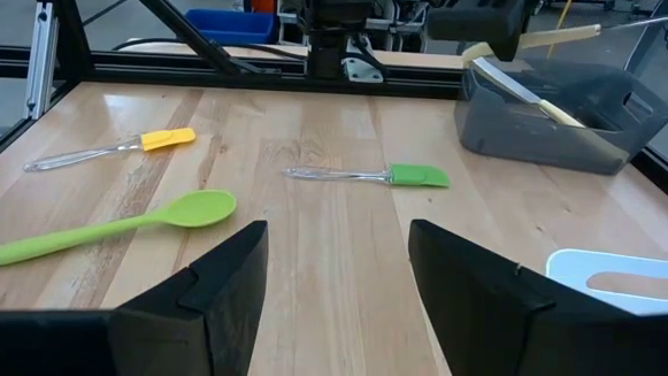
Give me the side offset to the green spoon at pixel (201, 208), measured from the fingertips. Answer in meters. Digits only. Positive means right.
-0.101
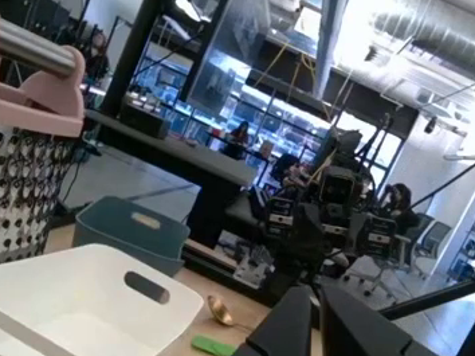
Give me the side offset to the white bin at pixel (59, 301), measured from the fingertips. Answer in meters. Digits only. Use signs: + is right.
-0.226
